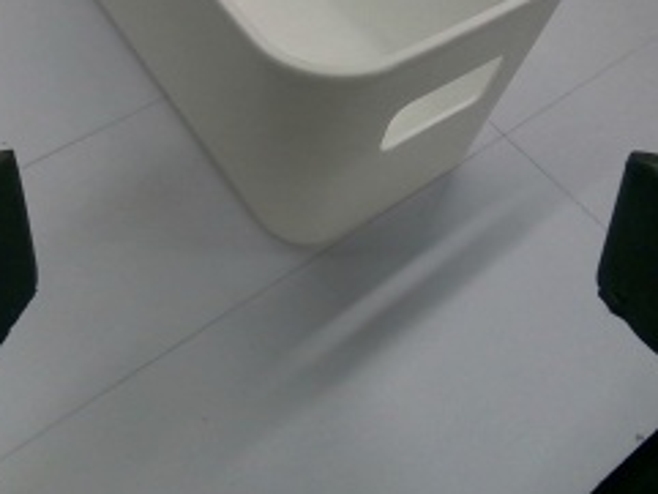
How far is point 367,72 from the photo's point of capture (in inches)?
4.86

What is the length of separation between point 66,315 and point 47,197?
4.8 cm

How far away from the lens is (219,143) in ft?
0.650

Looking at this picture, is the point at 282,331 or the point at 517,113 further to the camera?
the point at 517,113

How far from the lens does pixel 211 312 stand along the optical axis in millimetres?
195

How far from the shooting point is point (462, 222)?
0.726ft

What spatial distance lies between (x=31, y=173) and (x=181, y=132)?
2.30 inches

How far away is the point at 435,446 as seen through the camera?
7.23 inches

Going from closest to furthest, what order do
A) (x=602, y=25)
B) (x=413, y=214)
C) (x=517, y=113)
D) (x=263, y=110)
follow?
1. (x=263, y=110)
2. (x=413, y=214)
3. (x=517, y=113)
4. (x=602, y=25)

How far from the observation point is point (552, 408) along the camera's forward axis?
19.4 cm

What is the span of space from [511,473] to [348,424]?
5.0 centimetres

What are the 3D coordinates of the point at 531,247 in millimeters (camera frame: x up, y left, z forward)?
(0, -72, 220)

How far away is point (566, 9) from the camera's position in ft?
0.923

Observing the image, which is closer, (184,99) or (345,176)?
(345,176)

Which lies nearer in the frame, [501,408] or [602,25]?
[501,408]

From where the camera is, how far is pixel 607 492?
0.183m

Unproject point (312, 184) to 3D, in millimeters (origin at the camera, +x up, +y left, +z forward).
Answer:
(18, 5, 165)

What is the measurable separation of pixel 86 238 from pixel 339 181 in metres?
0.096

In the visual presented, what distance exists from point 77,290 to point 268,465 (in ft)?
0.279

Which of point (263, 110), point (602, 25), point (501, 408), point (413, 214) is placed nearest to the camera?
point (263, 110)

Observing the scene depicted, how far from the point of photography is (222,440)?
17.7cm

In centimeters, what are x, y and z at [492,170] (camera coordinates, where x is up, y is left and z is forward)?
(3.0, -6.2, 23.3)

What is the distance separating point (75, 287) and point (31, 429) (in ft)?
0.153
